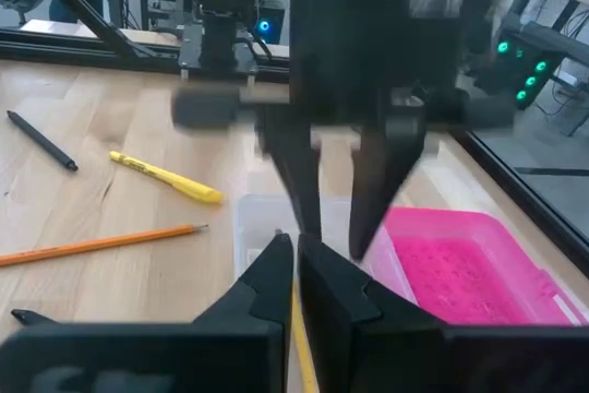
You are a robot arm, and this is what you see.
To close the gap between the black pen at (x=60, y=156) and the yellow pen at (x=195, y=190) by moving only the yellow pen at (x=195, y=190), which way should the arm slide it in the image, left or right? left
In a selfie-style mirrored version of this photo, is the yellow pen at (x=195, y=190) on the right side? yes
